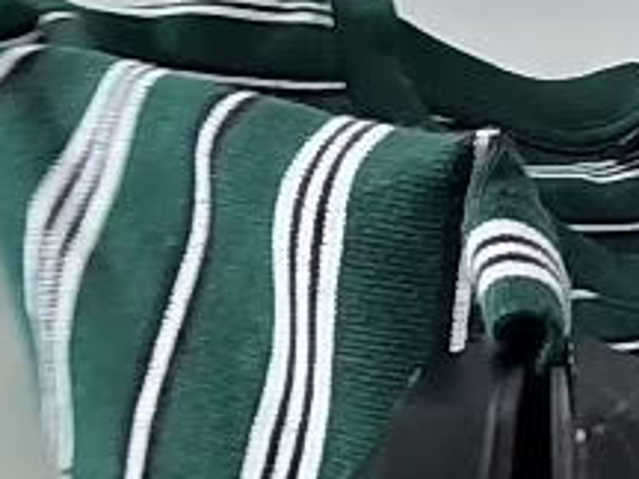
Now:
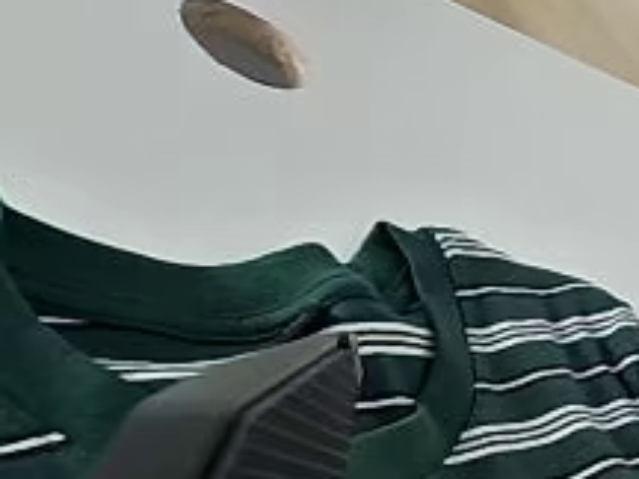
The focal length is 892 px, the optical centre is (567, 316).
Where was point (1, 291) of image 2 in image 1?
[399, 85]
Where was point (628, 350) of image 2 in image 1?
out of view
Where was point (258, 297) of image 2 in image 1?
[591, 111]
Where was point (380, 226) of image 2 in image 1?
out of view
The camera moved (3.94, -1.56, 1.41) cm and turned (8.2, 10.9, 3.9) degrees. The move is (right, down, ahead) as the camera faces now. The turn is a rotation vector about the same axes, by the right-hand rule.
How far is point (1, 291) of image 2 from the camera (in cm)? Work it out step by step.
Same point in image 1: (399, 85)
Lens distortion: small
With the camera's turn undone = (399, 85) rotated by (-8.2, -10.9, -3.9) degrees = (210, 226)
Shift in x = 210 - 1 = 209 px
Pixels from centre = 210 - 567 = -357 px
Depth = (focal length × move right - pixels from centre × move ahead) / shift = (892 × 3.94 - (-357) × 1.41) / 209 = (3514.48 - (-503.37)) / 209 = 4017.85 / 209 = 19.2 cm
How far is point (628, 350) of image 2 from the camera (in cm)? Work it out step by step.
Same point in image 1: out of view, so can't triangulate
Estimated depth ≈ 36.8 cm
